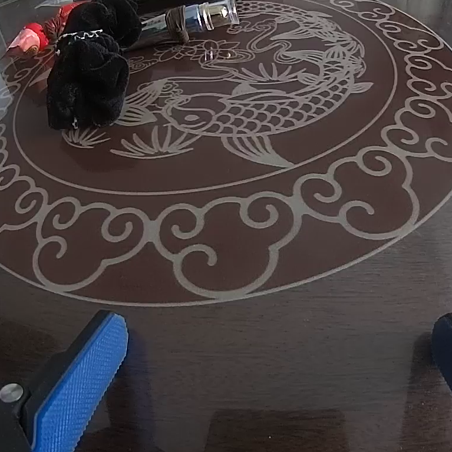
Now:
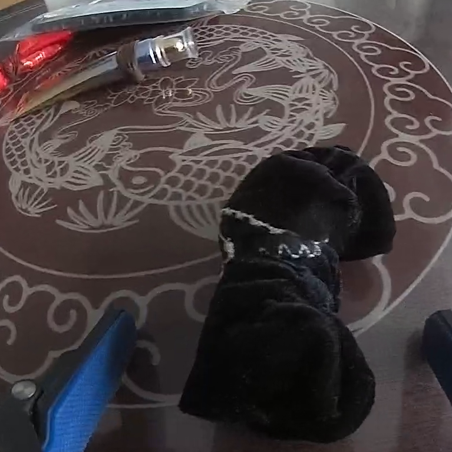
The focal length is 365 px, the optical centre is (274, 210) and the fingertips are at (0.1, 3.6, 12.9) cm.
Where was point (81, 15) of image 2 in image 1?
out of view
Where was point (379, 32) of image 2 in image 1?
[398, 14]
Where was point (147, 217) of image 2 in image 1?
[200, 146]
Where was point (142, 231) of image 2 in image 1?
[196, 157]
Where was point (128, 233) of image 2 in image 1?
[183, 158]
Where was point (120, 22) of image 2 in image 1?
out of view
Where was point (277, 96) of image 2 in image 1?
[312, 58]
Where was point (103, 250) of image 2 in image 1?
[158, 172]
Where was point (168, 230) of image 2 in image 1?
[222, 155]
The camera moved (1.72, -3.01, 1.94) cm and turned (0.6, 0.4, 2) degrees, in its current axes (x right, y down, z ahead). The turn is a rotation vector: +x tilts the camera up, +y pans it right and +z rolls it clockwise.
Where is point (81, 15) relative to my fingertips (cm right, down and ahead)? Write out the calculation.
In image 1: out of view, so can't triangulate
Estimated depth ≈ 22.9 cm
Right of the camera ≈ -15.4 cm
Down from the camera ≈ -15.6 cm
Offset = (right, down, depth) − fingertips = (-15.4, -15.6, 22.9) − (0.1, 3.6, 12.9) = (-15.5, -19.2, 10.0) cm
Would the fingertips close on that exact spot? no
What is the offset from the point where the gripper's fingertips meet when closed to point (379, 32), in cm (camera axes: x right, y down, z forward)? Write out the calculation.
In image 1: (398, 14)
Lens distortion: too large to triangulate
Estimated depth ≈ 24.8 cm
Right of the camera ≈ 8.1 cm
Down from the camera ≈ -13.8 cm
Offset = (right, down, depth) − fingertips = (8.1, -13.8, 24.8) − (0.1, 3.6, 12.9) = (8.0, -17.4, 11.9) cm
Would the fingertips close on that exact spot? no
